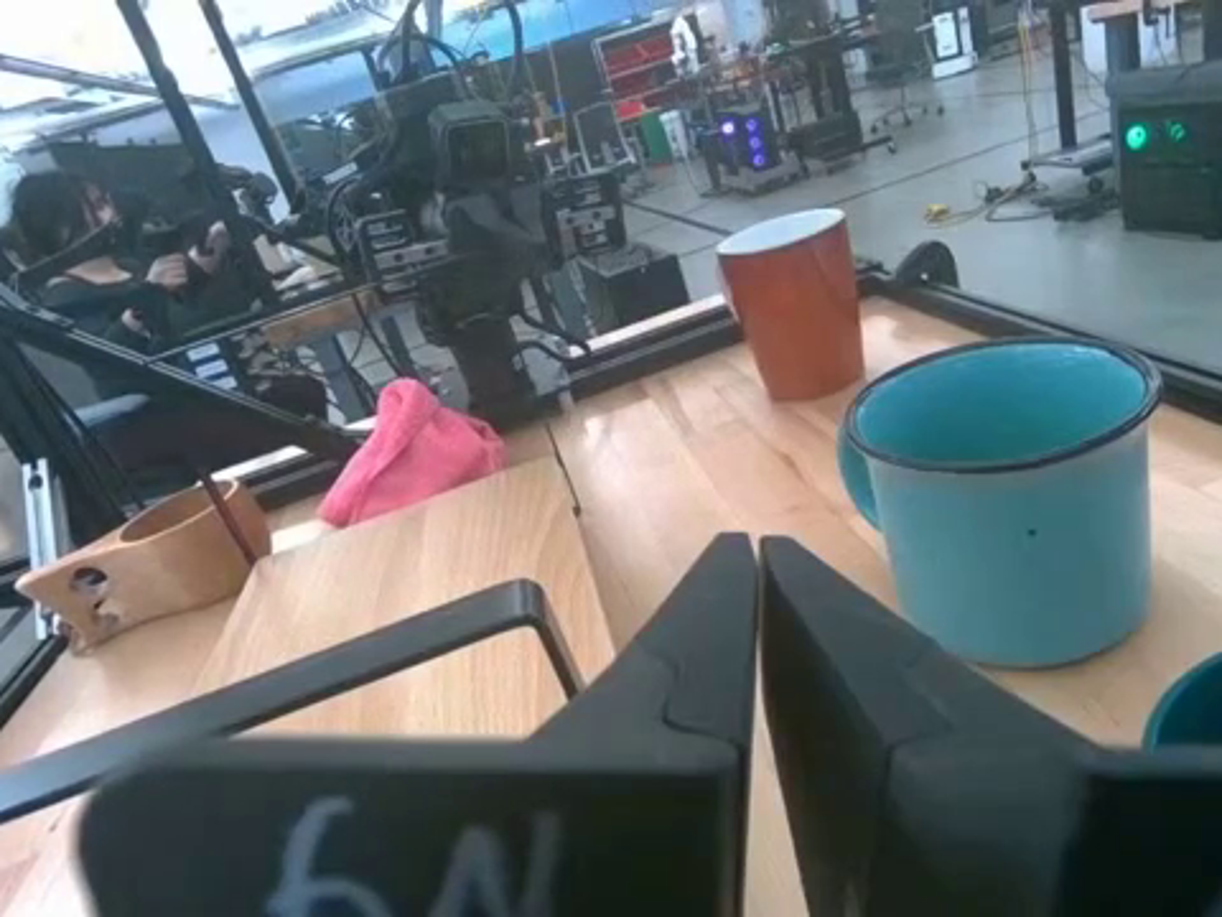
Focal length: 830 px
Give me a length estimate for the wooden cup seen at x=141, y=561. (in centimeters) It measures roughly 15.5cm.
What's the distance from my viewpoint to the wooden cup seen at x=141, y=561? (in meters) About 0.563m from the camera.
